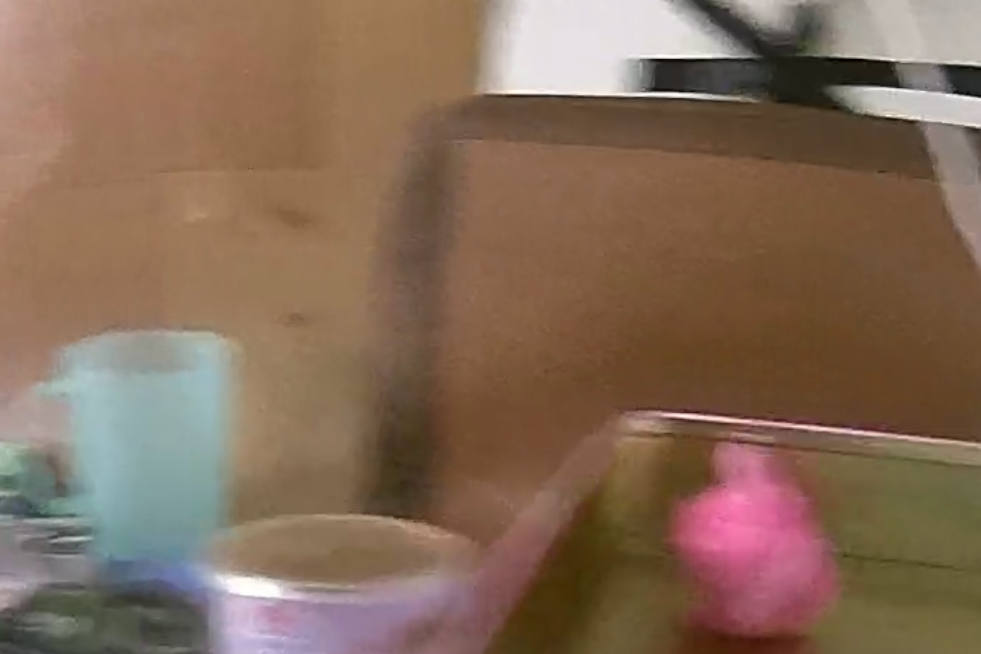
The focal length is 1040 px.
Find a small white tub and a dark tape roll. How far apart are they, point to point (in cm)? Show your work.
Small white tub: pixel (335, 625), depth ≈ 30.5 cm
Dark tape roll: pixel (104, 632), depth ≈ 34.1 cm
Difference in the image plane ≈ 8.3 cm
Depth difference = 34.1 - 30.5 = 3.6 cm
Distance = √(difference in the image plane² + depth difference²) = √(8.3² + 3.6²) = 9.0 cm
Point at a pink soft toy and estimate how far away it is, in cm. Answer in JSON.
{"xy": [754, 562], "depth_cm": 37.1}
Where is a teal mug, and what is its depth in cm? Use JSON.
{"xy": [153, 443], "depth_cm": 48.5}
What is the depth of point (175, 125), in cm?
55.0
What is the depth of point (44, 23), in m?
0.544
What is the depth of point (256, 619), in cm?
31.1
